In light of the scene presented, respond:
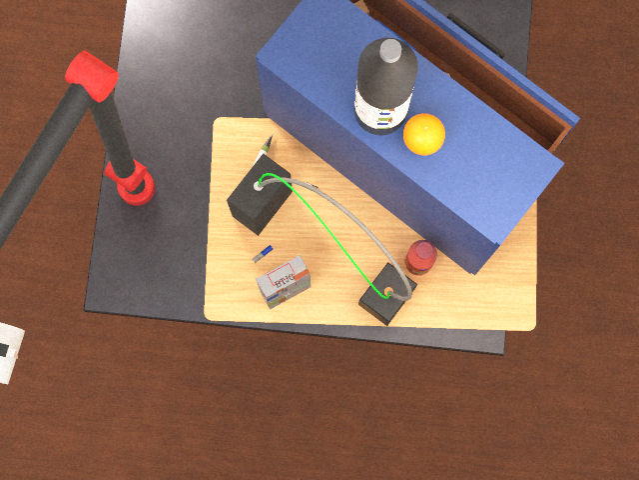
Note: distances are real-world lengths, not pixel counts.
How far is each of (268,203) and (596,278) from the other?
1268 mm

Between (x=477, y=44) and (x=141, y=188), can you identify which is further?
(x=141, y=188)

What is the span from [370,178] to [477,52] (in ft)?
0.991

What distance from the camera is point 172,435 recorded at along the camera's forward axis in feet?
10.333

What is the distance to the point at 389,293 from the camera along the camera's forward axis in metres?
2.284

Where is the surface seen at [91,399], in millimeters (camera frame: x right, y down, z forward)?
(-574, 400, 3165)

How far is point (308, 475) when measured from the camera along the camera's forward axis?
3.132m

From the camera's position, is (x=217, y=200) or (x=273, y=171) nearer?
(x=273, y=171)

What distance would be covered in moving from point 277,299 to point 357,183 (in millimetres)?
277

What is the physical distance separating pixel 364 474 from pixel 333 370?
0.269m

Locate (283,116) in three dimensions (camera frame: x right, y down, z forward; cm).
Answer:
(-6.7, -22.8, 233.0)

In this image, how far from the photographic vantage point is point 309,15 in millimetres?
2107

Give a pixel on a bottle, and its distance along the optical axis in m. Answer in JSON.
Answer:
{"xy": [420, 257], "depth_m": 2.247}

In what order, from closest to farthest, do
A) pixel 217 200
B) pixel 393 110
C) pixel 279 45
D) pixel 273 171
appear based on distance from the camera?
pixel 393 110
pixel 279 45
pixel 273 171
pixel 217 200

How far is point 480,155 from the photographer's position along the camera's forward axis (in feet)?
6.777

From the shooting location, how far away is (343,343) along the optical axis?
10.461 feet

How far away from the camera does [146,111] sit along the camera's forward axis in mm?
2434

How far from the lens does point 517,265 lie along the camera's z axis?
2380 mm
